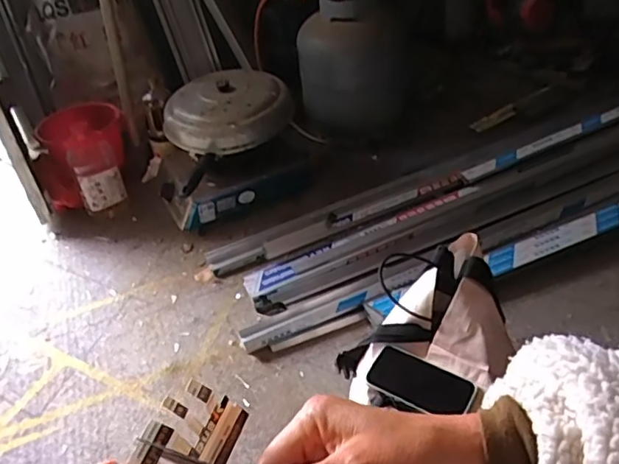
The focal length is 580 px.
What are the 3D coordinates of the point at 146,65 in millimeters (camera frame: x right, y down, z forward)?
(-490, -501, 1730)

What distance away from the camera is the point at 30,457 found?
38.81 inches

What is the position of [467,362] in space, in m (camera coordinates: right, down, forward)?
(0.222, 0.184, 0.810)

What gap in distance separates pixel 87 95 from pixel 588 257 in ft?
4.983

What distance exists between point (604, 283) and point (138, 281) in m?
1.003

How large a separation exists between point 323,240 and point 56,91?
107.6cm

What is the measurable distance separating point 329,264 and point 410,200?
10.32 inches

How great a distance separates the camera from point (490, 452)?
30.7 cm

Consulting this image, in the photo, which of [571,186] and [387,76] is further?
[387,76]

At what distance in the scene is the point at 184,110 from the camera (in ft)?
4.680

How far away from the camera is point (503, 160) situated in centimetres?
140.8

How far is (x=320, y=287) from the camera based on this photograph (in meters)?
1.253

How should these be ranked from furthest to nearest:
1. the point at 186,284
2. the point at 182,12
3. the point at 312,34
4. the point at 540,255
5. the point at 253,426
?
the point at 182,12
the point at 312,34
the point at 186,284
the point at 540,255
the point at 253,426

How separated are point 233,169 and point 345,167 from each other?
38.1cm

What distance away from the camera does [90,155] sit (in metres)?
1.467

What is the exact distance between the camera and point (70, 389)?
43.21 inches

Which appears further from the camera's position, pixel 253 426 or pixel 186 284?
pixel 186 284

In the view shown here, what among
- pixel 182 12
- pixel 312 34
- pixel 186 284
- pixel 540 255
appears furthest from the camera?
pixel 182 12

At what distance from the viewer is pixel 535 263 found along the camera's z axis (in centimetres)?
117.0

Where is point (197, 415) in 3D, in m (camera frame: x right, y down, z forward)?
(-0.200, 0.326, 1.026)

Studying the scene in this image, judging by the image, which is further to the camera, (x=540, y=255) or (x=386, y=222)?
(x=386, y=222)

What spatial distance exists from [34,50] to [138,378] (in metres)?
1.146

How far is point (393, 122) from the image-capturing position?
173.0cm
